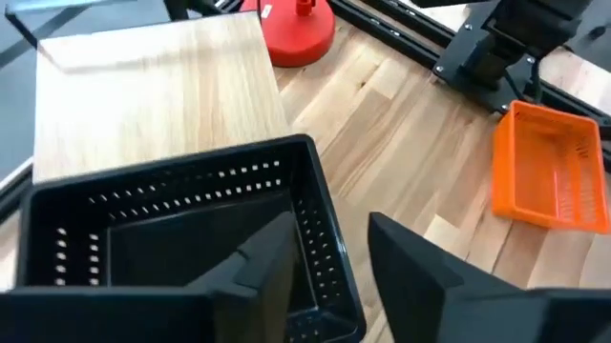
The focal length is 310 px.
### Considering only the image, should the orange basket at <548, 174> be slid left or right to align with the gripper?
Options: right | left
left

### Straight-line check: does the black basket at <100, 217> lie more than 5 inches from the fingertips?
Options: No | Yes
Yes

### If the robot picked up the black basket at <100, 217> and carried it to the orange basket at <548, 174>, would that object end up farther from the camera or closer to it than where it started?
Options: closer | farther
farther

